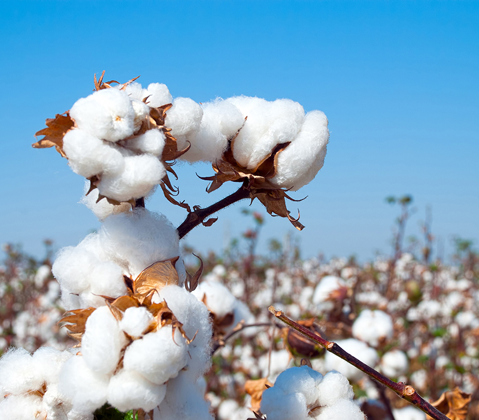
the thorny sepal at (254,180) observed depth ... 37.0 centimeters
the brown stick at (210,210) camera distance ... 36.7 centimeters
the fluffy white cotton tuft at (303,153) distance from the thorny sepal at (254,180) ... 2.9 centimeters
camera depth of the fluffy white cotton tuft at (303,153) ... 35.8 centimeters
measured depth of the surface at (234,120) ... 35.8 centimeters
